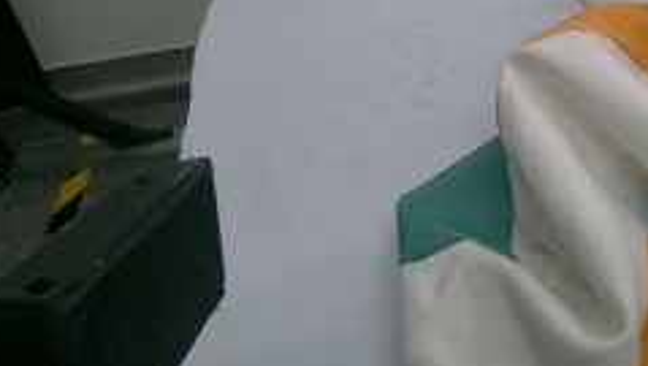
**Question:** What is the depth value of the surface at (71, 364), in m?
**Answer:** 0.066 m

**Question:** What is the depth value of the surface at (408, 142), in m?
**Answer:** 0.274 m

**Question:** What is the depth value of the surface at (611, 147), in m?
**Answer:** 0.185 m

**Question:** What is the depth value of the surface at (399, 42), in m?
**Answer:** 0.345 m

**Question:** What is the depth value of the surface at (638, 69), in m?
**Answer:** 0.204 m

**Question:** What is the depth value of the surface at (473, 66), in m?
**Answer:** 0.313 m

